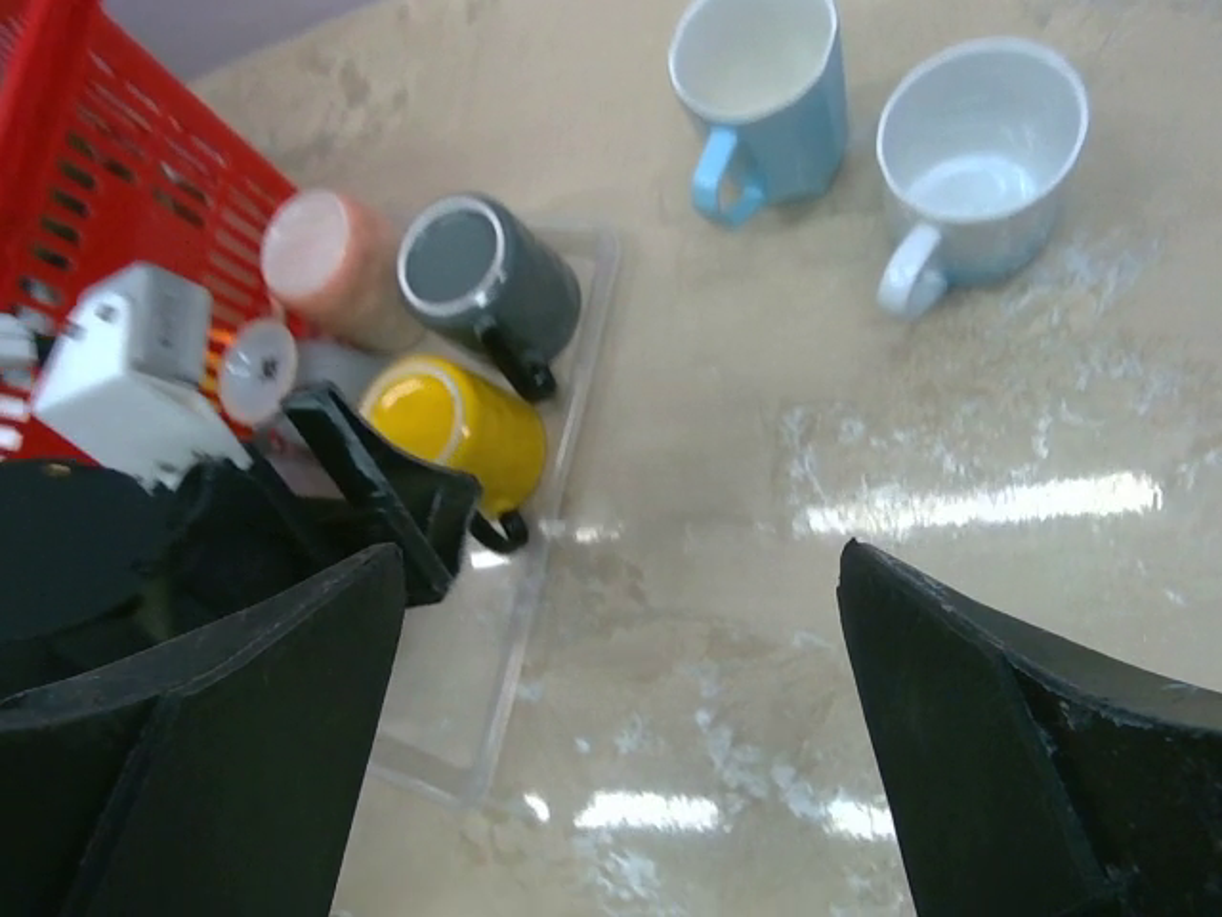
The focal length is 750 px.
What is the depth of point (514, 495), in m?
0.46
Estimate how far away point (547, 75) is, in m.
0.54
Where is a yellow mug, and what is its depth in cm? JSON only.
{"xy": [430, 405], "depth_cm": 42.1}
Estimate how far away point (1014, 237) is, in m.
0.35
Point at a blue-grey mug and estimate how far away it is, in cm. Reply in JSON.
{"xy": [757, 65], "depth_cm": 38.9}
